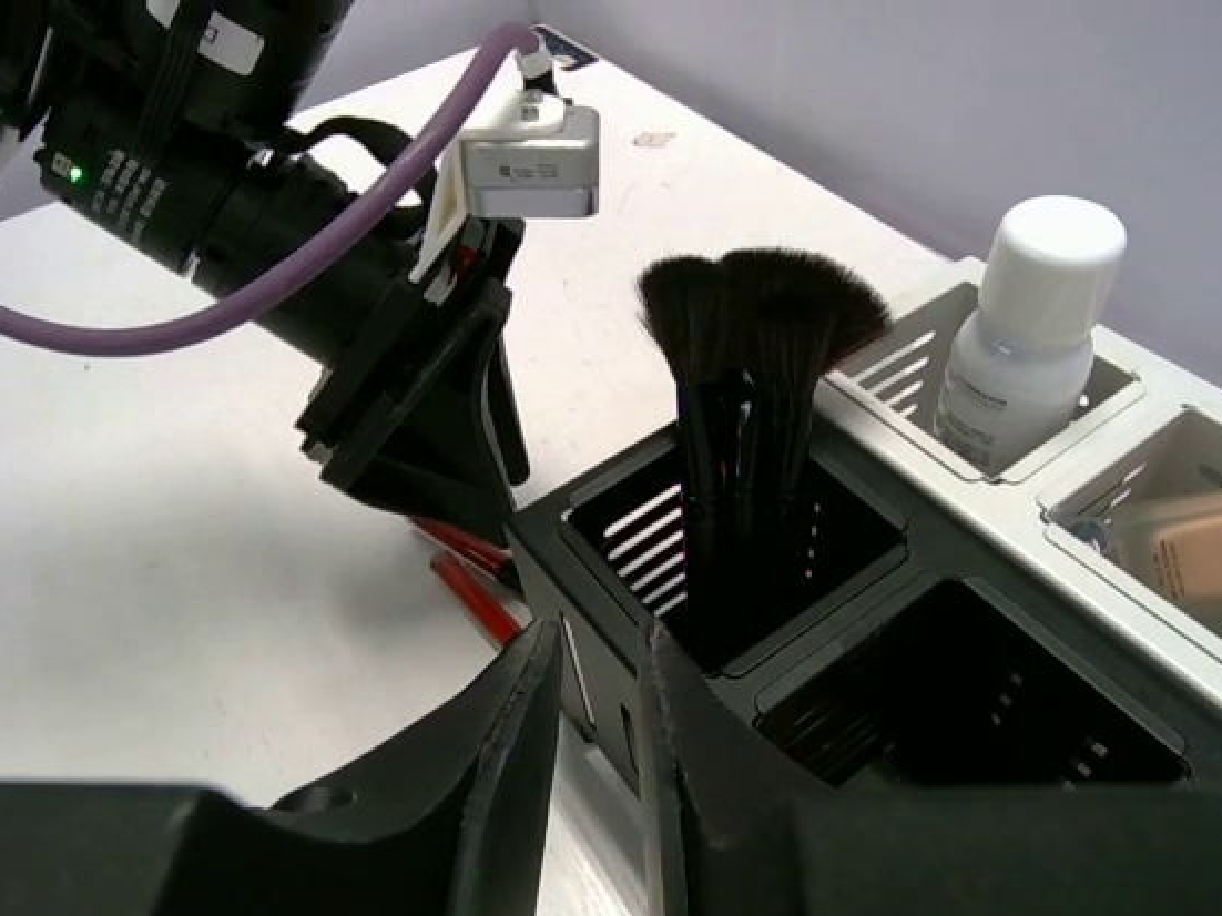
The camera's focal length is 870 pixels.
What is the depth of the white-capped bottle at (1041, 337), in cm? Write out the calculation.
Real size ≈ 3.9 cm
Opposite edges: (977, 312), (1092, 358)
Size in the image = √((1092 − 977)² + (358 − 312)²) = 124 px
Distance from the camera = focal length × real size / size in the image = 870 × 3.9 / 124 = 27.4 cm
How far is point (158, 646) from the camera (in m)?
0.41
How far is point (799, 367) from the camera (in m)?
0.26
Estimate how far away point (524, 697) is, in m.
0.12
